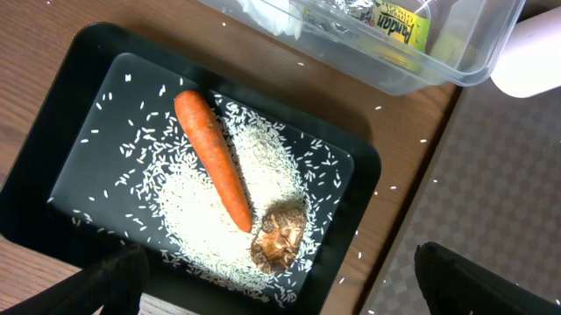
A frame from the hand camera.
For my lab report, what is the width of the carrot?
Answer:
Just about 2.3 cm.
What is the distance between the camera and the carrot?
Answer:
Estimated at 23.9 cm.
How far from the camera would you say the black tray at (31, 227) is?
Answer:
Roughly 23.8 cm.
